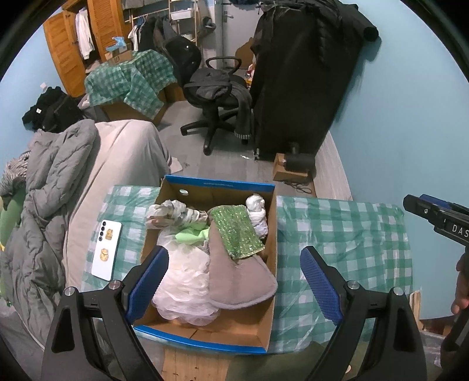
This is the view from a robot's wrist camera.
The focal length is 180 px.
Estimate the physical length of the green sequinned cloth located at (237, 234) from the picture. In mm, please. 106 mm
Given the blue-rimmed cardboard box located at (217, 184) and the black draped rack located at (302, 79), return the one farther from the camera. The black draped rack
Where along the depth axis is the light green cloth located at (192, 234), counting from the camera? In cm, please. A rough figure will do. 31 cm
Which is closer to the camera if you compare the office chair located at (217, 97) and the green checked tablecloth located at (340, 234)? The green checked tablecloth
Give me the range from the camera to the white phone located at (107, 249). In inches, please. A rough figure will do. 14 in
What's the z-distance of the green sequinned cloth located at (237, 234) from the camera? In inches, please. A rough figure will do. 12 in
